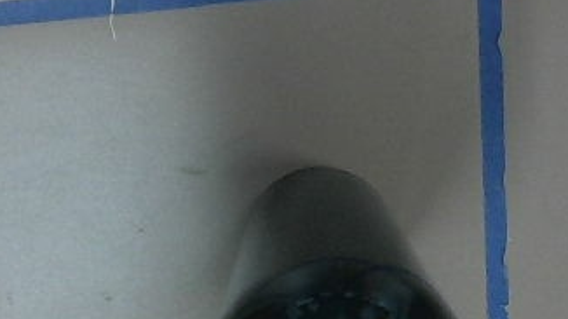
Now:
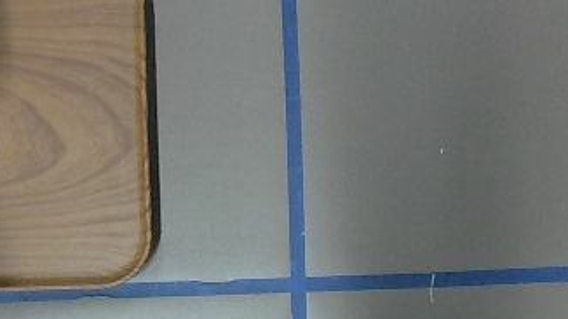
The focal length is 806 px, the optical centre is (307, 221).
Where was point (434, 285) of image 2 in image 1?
[116, 10]
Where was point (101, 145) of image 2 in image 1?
out of view
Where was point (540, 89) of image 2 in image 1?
out of view
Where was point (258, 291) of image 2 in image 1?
out of view
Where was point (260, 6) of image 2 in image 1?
out of view
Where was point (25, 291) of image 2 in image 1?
out of view
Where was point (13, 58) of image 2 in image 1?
out of view
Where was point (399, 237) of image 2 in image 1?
out of view
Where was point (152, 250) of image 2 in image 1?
out of view
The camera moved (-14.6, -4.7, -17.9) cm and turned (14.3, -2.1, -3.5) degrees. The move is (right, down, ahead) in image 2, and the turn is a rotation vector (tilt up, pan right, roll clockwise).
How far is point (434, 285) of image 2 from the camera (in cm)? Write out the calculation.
Same point in image 1: (116, 10)
Lens distortion: small
Corrected for the turn = (116, 10) rotated by (-14.3, 2.1, 3.5) degrees = (160, 207)
Shift in x = 160 - 434 = -274 px
Pixels from centre = 160 - 307 = -147 px
Depth = (focal length * move right - pixels from centre * move ahead) / shift = (806 * (-14.6) - (-147) * (-17.9)) / (-274) = (-11767.6 - 2631.3) / (-274) = -14398.9 / (-274) = 52.6 cm
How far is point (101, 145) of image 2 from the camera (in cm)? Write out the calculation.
Same point in image 1: out of view, so can't triangulate
Depth by eye: about 52.7 cm
